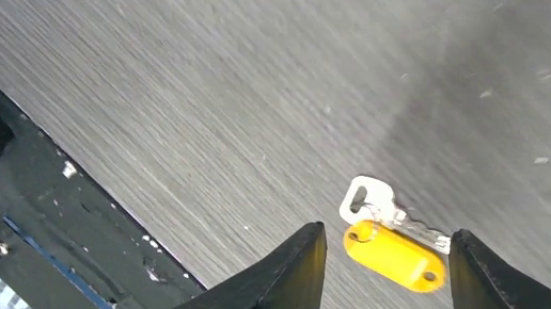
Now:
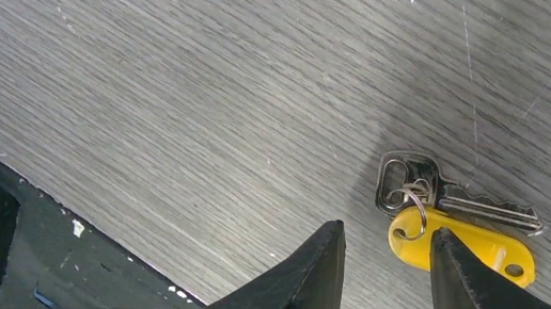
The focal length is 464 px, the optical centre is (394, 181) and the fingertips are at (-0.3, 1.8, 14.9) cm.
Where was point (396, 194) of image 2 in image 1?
[358, 205]
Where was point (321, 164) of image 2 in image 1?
[306, 169]
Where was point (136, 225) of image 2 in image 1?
[128, 179]
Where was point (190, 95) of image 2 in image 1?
[212, 91]
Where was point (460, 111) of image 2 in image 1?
[419, 157]
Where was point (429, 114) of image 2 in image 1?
[397, 153]
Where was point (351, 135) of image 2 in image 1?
[335, 154]
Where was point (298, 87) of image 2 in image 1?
[304, 109]
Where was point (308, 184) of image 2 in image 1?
[291, 181]
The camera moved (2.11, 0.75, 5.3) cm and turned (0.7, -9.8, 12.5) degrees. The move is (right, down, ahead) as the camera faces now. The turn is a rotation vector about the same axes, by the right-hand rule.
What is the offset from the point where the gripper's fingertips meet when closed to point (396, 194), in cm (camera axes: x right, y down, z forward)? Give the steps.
Match in image 1: (358, 205)
Lens distortion: small
With the camera's turn undone = (358, 205) rotated by (-0.7, 9.8, -12.5) degrees = (444, 209)
Shift in x = 444 − 396 = 48 px
Pixels from centre = 444 − 394 = 50 px
Depth = (focal length × move right − pixels from centre × move ahead) / shift = (464 × 2.11 − 50 × 5.3) / 48 = (979.04 − 265) / 48 = 714.04 / 48 = 14.9 cm
Right of the camera = (x − centre x) × depth / focal length = (396 − 394) × 14.9 / 464 = 0.1 cm
Down from the camera = (y − centre y) × depth / focal length = (194 − 181) × 14.9 / 464 = 0.4 cm
Offset = (right, down, depth) − fingertips = (0.1, 0.4, 14.9) − (-0.3, 1.8, 14.9) = (0.4, -1.4, 0.0) cm
Is that point where the fingertips would close? maybe
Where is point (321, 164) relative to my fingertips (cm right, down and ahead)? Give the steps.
Match in image 1: (306, 169)
Lens distortion: small
With the camera's turn undone = (306, 169) rotated by (-0.7, 9.8, -12.5) degrees = (386, 185)
Shift in x = 386 − 321 = 65 px
Pixels from centre = 386 − 394 = -8 px
Depth = (focal length × move right − pixels from centre × move ahead) / shift = (464 × 2.11 − (-8) × 5.3) / 65 = (979.04 − (-42.4)) / 65 = 1021.44 / 65 = 15.7 cm
Right of the camera = (x − centre x) × depth / focal length = (321 − 394) × 15.7 / 464 = -2.5 cm
Down from the camera = (y − centre y) × depth / focal length = (164 − 181) × 15.7 / 464 = -0.6 cm
Offset = (right, down, depth) − fingertips = (-2.5, -0.6, 15.7) − (-0.3, 1.8, 14.9) = (-2.2, -2.4, 0.8) cm
Is that point where the fingertips would close? no
